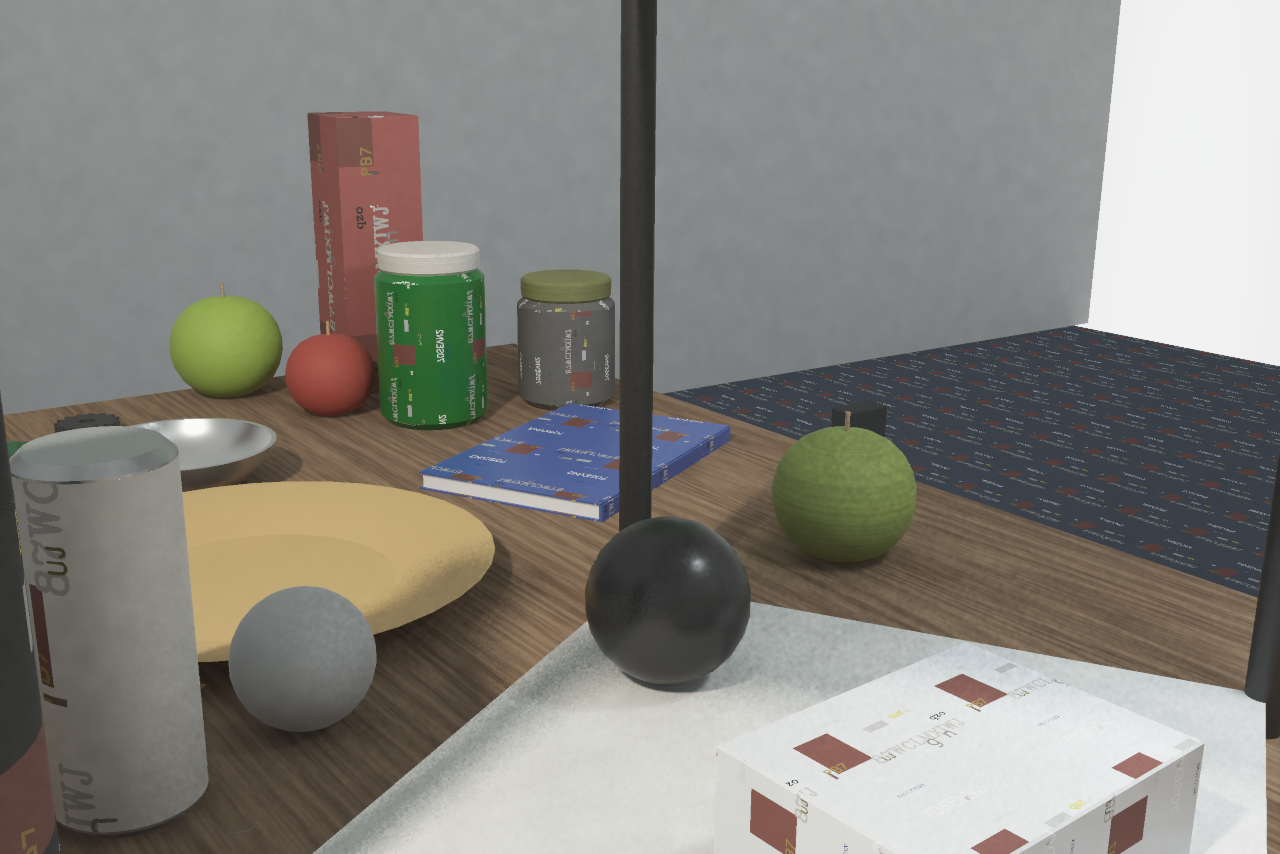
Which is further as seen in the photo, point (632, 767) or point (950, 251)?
point (950, 251)

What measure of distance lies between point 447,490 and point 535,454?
68 mm

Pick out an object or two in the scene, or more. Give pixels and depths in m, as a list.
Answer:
- can [112,627]: 0.430 m

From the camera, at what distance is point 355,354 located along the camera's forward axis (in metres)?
0.95

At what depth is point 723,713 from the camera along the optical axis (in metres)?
0.51

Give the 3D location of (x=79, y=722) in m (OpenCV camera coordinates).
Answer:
(-0.185, 0.098, 0.438)

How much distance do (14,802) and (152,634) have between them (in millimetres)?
120

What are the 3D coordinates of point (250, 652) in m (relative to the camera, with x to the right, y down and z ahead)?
(-0.147, 0.085, 0.501)

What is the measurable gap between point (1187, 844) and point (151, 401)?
0.82 m

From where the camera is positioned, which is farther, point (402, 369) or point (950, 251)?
point (950, 251)

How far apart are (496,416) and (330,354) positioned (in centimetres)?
12.7

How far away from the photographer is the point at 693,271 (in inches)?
170.75

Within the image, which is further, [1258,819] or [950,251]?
[950,251]

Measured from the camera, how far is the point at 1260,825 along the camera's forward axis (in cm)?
43.9

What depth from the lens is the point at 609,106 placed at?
4013 millimetres

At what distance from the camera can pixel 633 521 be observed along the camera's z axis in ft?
2.04

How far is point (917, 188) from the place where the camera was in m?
4.83

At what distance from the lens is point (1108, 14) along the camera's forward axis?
17.038 ft
